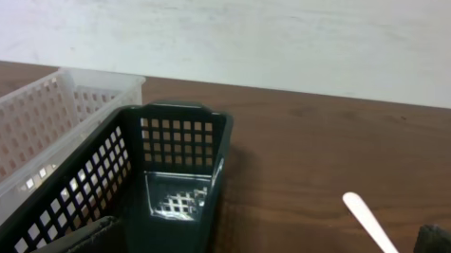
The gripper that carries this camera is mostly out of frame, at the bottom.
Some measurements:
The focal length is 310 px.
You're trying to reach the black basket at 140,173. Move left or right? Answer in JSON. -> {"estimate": "left"}
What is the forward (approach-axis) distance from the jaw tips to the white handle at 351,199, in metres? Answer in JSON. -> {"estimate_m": 0.223}
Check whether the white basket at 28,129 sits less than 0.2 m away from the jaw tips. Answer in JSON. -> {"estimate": false}
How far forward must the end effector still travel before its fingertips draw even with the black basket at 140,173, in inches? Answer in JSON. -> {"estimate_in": 9.8}
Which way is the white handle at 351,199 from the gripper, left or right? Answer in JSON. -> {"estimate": "right"}
